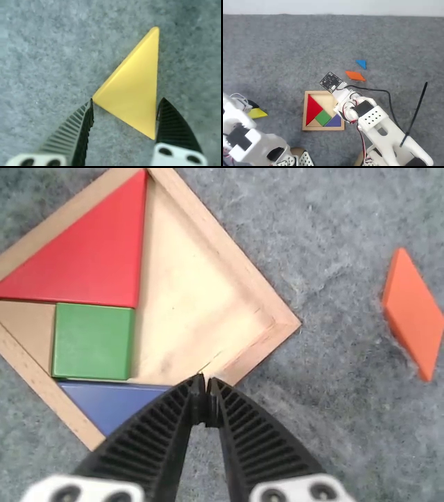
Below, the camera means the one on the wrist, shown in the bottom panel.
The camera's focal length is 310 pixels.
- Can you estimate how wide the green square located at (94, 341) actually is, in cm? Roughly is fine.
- Somewhere near 4 cm.
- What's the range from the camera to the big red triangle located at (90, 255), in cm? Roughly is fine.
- It's about 16 cm away.
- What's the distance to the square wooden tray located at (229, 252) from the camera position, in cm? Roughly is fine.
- I'd estimate 17 cm.
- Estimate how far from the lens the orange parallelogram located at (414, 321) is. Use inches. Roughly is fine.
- 7 in from the camera.
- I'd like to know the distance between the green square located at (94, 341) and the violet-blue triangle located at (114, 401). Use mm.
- Somewhere around 32 mm.
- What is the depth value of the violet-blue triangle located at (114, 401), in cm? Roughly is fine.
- That's 16 cm.
